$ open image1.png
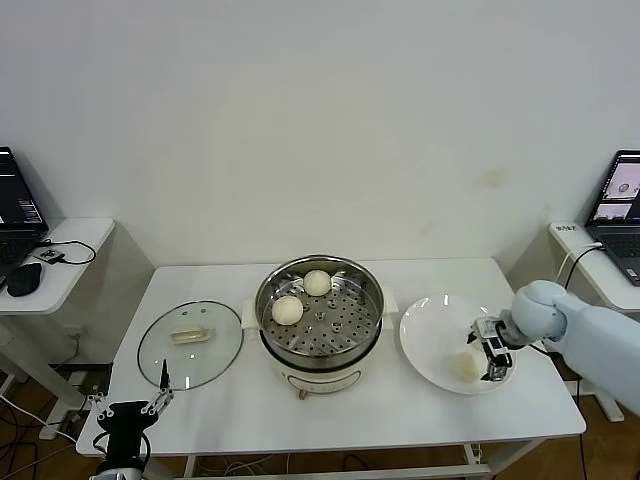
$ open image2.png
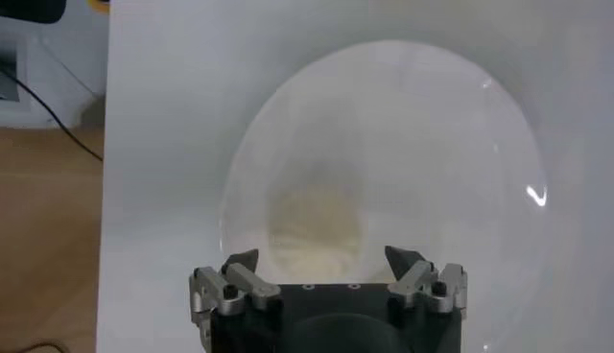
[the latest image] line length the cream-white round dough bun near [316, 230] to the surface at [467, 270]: 0.164 metres
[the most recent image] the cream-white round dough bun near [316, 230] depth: 0.276 metres
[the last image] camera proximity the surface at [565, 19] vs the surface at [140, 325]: The surface at [140, 325]
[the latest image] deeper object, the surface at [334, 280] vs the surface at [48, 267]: The surface at [48, 267]
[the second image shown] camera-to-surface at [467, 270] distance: 0.315 metres
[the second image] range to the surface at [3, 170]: 0.772 metres
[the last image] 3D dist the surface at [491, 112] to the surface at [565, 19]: 0.144 metres
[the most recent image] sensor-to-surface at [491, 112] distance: 0.295 metres
